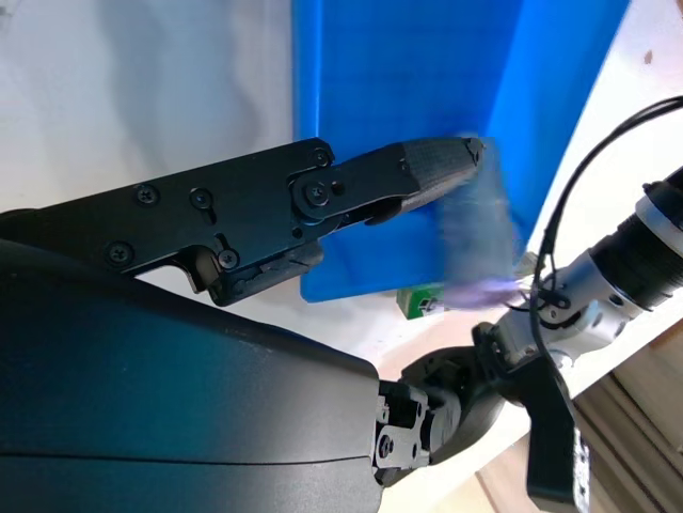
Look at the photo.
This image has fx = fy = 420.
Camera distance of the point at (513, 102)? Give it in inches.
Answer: 11.1 inches
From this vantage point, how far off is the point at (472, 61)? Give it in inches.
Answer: 10.6 inches
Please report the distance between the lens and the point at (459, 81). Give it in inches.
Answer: 10.9 inches
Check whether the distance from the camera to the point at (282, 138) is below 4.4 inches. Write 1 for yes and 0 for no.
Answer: 0
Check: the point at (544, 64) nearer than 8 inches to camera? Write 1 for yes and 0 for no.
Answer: 0
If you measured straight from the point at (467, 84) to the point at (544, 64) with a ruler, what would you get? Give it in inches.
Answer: 1.9 inches
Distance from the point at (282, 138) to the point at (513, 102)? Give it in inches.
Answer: 6.2 inches
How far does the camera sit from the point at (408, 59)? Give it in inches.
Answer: 10.1 inches
